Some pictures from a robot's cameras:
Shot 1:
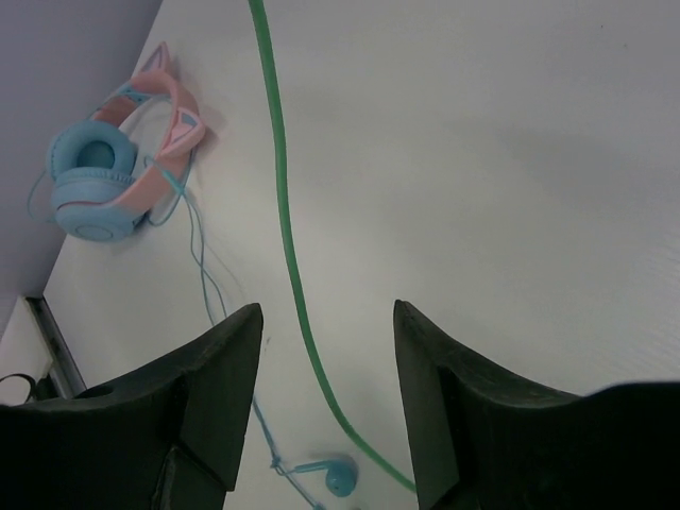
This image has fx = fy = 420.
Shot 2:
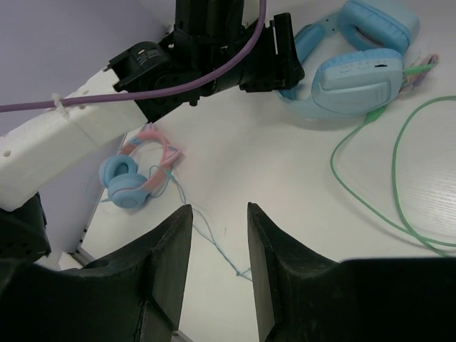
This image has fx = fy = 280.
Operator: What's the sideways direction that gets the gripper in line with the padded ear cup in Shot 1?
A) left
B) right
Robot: A
